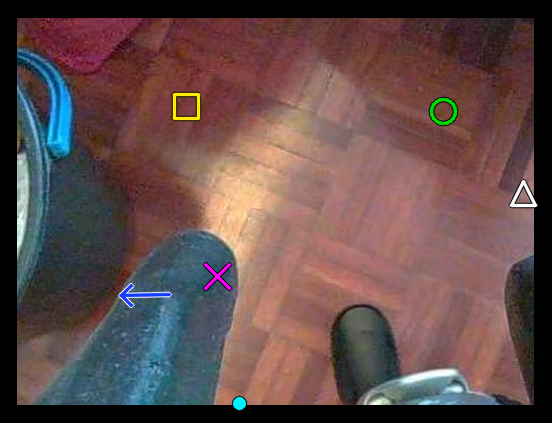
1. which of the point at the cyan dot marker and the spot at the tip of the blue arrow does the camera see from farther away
the point at the cyan dot marker
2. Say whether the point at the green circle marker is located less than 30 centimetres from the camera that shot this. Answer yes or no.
no
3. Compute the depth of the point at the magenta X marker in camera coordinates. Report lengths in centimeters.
9.1 centimetres
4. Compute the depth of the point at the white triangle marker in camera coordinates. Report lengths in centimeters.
66.3 centimetres
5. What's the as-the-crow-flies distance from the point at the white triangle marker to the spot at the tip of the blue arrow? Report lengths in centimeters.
65.8 centimetres
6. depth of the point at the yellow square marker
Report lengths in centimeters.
70.2 centimetres
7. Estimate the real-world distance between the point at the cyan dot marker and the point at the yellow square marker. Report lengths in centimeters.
34.3 centimetres
